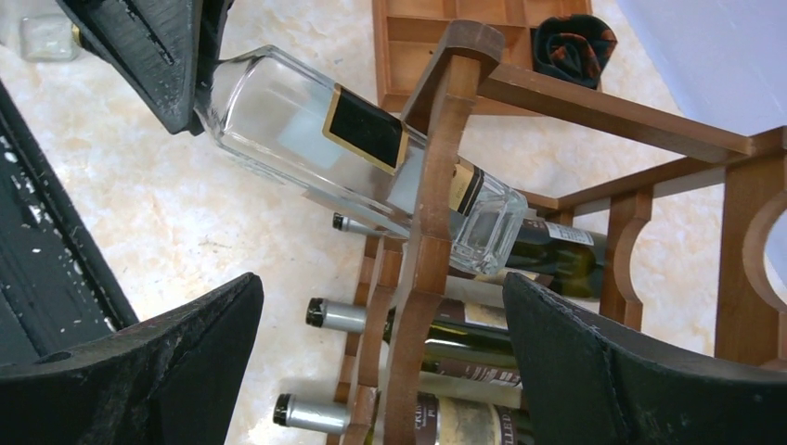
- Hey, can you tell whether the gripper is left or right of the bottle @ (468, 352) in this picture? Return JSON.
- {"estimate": "left"}
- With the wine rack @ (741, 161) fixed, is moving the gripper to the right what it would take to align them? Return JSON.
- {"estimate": true}
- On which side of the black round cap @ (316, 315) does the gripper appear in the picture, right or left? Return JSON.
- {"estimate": "right"}
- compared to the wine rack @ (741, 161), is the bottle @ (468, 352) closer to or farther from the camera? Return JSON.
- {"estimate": "farther"}
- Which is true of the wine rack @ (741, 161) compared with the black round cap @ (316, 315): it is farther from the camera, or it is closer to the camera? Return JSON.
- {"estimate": "closer"}
